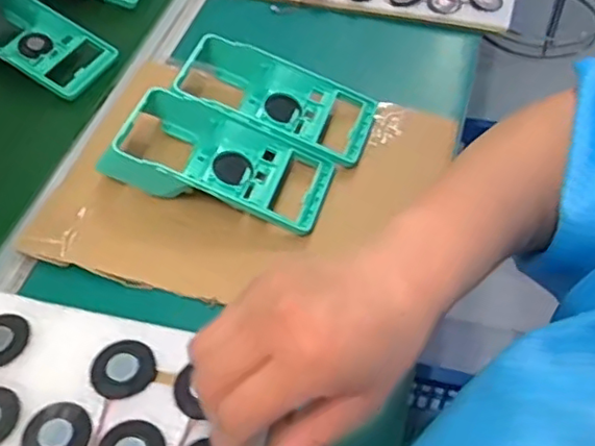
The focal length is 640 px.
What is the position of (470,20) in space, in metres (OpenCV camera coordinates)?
(0.188, -0.220, 0.695)

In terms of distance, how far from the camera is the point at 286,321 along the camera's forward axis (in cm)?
26.6

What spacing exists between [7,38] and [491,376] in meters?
0.659

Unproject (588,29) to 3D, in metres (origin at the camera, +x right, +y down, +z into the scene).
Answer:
(0.939, -0.624, 2.072)

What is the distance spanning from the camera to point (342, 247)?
0.510 m

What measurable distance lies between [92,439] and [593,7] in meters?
2.183

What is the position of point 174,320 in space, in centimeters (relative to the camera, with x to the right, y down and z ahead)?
(-9.2, 7.3, 47.7)

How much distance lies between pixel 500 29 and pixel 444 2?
68 millimetres

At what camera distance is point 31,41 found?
678 millimetres

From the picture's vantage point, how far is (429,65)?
0.735m

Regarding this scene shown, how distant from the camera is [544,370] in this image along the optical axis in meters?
0.285

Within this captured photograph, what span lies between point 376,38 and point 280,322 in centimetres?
53.7

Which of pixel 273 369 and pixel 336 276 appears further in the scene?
pixel 336 276

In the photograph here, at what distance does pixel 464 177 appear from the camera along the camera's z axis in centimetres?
35.9

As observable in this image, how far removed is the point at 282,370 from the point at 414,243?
94 mm

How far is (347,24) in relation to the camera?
729mm

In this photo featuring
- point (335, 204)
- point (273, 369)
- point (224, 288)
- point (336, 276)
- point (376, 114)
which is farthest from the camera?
point (376, 114)

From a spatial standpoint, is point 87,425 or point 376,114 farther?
point 376,114

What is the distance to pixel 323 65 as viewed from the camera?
763 mm

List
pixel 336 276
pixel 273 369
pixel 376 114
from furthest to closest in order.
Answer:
pixel 376 114 > pixel 336 276 > pixel 273 369

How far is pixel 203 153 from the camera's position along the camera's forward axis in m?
0.569

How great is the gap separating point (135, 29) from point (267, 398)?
62.5cm

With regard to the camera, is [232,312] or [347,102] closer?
[232,312]
